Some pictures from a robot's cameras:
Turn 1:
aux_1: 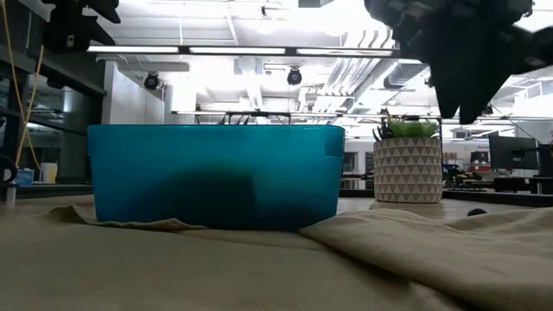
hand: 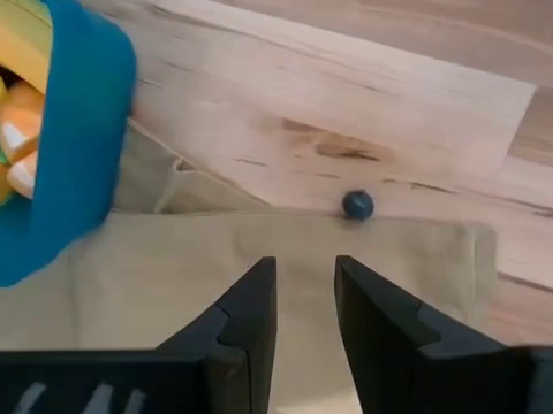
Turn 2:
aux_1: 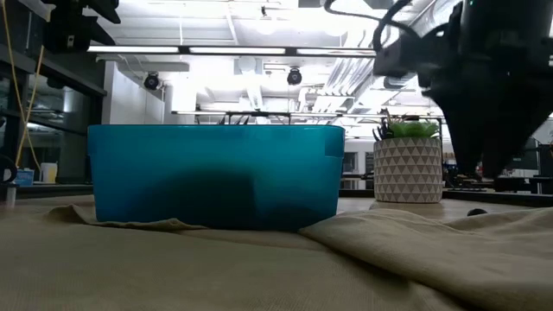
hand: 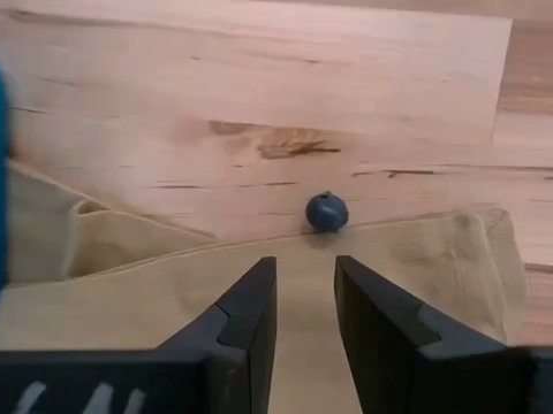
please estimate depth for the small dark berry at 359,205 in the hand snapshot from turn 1 18.2 cm.
